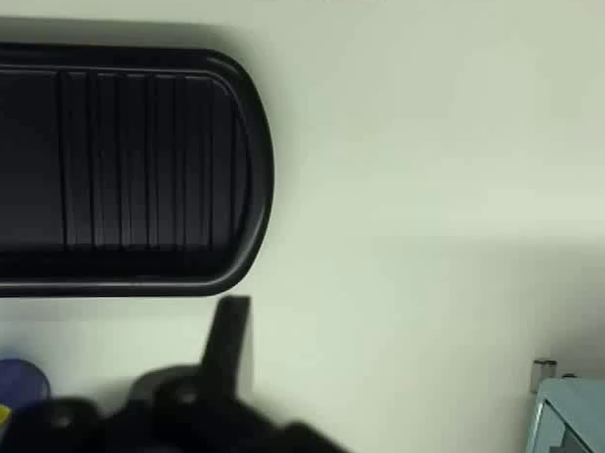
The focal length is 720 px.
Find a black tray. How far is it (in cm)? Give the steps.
Pixel: (51, 170)
Opposite edges: (50, 45), (50, 294)
Size in pixels = 294 − 45 = 249 px
Real size ≈ 15.4 cm
Distance from the camera = focal length × real size ÷ size in pixels = 720 × 15.4 ÷ 249 = 44.5 cm
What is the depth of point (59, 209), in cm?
46.7
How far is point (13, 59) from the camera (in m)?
0.433
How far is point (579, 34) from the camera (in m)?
0.478
